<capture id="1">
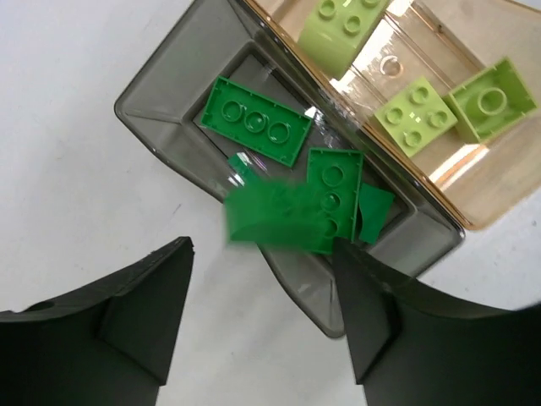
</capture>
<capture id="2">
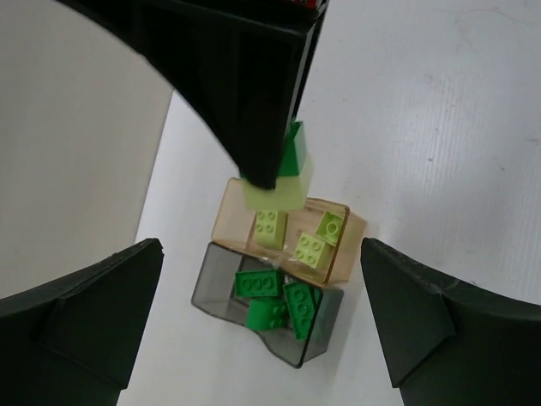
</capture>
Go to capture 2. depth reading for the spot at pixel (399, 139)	0.36 m
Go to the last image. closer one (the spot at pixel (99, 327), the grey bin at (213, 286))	The spot at pixel (99, 327)
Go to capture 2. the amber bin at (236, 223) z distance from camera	0.47 m
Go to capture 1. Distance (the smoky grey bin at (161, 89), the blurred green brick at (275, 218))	0.09 m
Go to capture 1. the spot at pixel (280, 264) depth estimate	0.17 m
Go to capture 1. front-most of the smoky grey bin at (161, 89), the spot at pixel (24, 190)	The smoky grey bin at (161, 89)
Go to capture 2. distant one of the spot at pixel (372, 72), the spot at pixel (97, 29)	The spot at pixel (97, 29)
